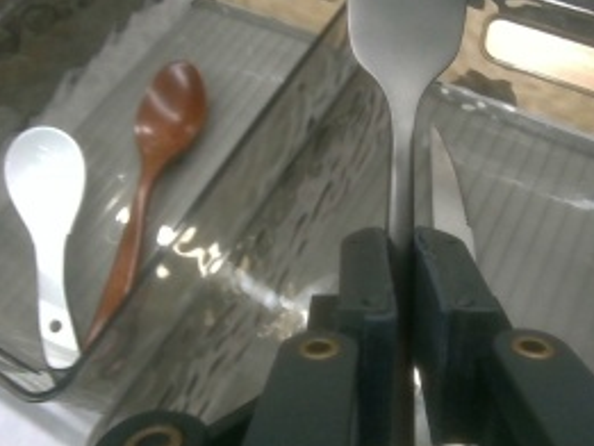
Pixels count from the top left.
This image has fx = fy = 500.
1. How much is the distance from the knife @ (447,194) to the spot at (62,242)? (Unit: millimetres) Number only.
202
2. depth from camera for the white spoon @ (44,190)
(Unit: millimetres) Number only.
284
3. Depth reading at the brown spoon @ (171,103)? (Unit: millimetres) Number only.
295
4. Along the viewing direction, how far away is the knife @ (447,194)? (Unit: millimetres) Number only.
259
